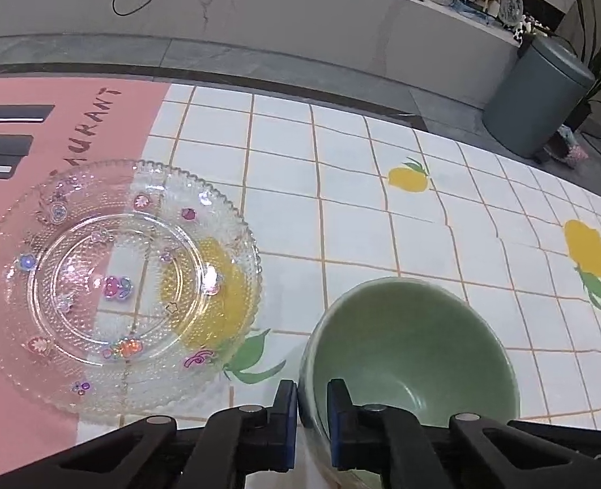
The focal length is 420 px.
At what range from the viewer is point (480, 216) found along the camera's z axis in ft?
1.035

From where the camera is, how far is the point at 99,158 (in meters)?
0.246

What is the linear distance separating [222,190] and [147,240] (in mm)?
59

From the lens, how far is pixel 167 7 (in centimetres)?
106.2

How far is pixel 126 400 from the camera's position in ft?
0.544

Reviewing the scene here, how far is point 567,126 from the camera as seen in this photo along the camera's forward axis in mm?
1387

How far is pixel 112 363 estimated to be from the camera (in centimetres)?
17.4

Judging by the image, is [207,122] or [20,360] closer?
[20,360]

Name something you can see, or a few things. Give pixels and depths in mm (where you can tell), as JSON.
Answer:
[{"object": "clear glass plate", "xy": [117, 286]}, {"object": "green bowl", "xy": [420, 348], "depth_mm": 186}, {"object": "white lemon-print cloth", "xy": [429, 229], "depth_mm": 286}, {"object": "grey bin", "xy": [536, 98], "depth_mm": 1135}]

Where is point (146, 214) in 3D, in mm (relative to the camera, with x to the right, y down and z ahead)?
(-87, -18, 229)

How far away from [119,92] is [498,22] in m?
1.420

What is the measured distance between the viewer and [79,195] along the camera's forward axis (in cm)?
22.4

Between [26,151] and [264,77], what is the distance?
0.983m

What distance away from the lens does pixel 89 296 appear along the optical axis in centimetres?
19.1

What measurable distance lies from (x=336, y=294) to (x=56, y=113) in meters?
0.237

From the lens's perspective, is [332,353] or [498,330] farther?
[498,330]

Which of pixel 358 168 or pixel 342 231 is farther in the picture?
pixel 358 168

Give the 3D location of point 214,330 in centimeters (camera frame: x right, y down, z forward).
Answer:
(-4.2, 4.1, 19.9)
